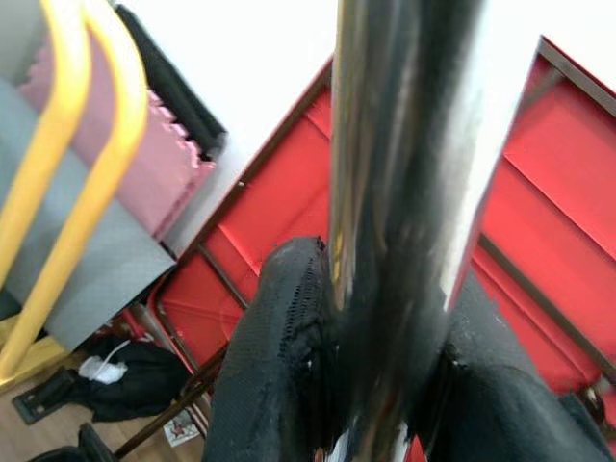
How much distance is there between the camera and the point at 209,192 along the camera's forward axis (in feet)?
2.851

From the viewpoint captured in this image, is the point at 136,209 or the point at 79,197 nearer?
the point at 79,197

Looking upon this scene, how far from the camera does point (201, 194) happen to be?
2.826ft

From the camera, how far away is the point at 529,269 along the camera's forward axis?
54.9 centimetres

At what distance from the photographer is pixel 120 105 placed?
49.3cm

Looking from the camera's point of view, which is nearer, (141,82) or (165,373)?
(141,82)

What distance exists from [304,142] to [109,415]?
738 mm

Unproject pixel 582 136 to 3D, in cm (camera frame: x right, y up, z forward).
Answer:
(35.7, 11.7, 50.8)

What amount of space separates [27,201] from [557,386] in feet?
2.593

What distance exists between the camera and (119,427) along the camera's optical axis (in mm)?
870

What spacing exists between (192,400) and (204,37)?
2.595 feet

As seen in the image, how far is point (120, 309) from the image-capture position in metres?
0.723

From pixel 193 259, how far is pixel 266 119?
334 millimetres

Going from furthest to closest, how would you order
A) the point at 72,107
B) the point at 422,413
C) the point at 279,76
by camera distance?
the point at 279,76
the point at 72,107
the point at 422,413

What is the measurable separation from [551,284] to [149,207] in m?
0.775

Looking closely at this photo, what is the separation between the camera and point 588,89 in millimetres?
500

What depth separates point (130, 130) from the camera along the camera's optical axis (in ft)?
1.657

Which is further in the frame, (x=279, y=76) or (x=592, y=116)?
(x=279, y=76)

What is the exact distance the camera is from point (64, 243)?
1.900 ft

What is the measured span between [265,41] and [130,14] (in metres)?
0.410

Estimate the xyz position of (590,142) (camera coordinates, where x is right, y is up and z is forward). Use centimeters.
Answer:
(36.5, 10.8, 50.4)

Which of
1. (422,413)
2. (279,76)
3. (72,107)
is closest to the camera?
(422,413)

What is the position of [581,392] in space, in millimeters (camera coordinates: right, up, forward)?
(373, -226, 532)
